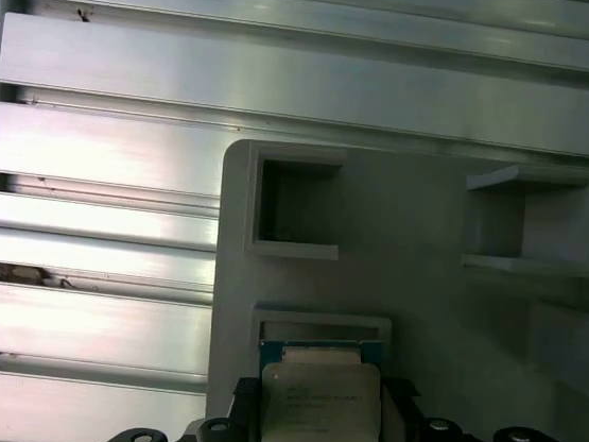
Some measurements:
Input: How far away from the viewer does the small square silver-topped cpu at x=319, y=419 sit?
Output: 5.8 in
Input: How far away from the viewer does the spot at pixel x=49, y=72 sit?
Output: 7.3 in
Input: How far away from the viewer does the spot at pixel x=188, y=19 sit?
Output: 7.4 in
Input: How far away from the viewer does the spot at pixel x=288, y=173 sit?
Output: 6.9 in
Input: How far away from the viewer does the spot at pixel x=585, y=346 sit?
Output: 6.0 in
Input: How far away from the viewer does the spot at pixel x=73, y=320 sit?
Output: 7.3 in
